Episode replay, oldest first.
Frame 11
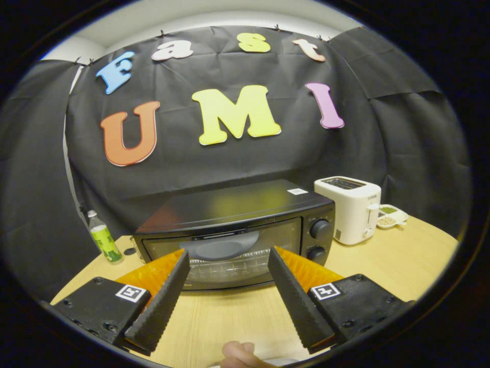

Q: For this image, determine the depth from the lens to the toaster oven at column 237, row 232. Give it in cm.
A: Close to 21.3 cm.
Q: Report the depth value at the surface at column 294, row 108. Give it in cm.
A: About 68.5 cm.
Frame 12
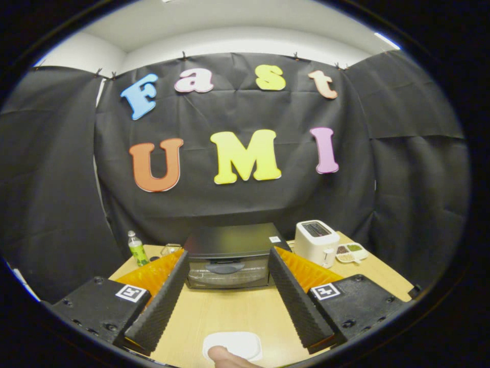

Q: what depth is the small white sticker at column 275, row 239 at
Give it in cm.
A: Somewhere near 50.4 cm.
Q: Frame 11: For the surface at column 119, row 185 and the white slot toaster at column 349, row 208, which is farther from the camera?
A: The surface at column 119, row 185.
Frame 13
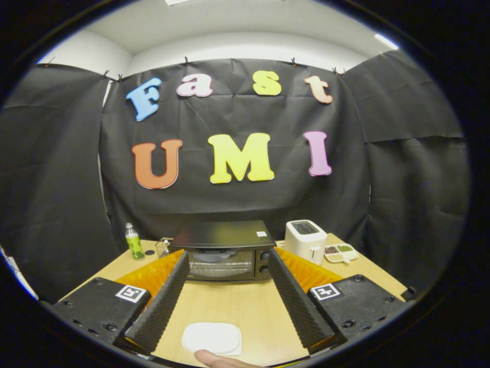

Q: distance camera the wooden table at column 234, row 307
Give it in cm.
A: Around 36.0 cm.
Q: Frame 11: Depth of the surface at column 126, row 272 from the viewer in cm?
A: About 32.0 cm from the camera.
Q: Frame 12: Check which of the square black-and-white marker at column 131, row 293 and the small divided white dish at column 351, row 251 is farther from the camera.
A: The small divided white dish, it's more distant.
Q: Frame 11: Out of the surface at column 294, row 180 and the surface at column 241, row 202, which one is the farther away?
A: Looks like the surface at column 294, row 180.
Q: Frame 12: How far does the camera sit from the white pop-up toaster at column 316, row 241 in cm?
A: 50.3 cm or so.
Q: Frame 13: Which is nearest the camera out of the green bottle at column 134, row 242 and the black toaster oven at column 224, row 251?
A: The closer one is the black toaster oven.
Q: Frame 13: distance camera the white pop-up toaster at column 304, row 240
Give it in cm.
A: 52.0 cm, roughly.
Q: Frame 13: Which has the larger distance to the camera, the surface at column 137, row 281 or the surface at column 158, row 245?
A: It would be the surface at column 158, row 245.
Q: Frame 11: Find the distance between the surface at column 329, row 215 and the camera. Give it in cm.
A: Estimated at 23.3 cm.
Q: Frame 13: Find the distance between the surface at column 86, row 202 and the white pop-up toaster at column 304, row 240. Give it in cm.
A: Around 110.3 cm, point to point.
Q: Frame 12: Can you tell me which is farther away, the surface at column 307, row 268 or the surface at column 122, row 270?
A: The surface at column 122, row 270, by depth.
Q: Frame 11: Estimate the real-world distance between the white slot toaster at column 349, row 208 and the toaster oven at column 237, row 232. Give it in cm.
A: Best guess: 27.8 cm.
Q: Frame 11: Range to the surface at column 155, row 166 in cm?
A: Depth: 60.0 cm.
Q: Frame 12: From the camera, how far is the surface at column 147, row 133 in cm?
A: I'd estimate 80.6 cm.
